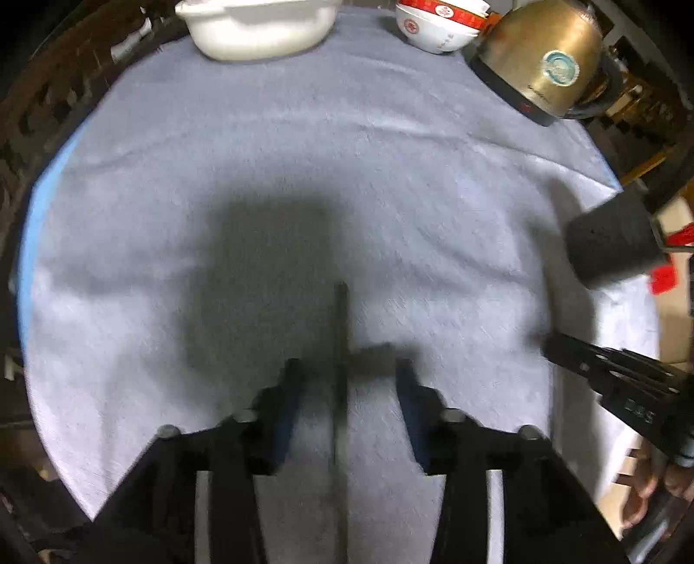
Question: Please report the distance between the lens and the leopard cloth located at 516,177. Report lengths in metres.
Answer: Leopard cloth not found.

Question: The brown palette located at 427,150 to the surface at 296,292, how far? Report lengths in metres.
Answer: Can't see any brown palette.

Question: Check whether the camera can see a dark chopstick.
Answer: Yes.

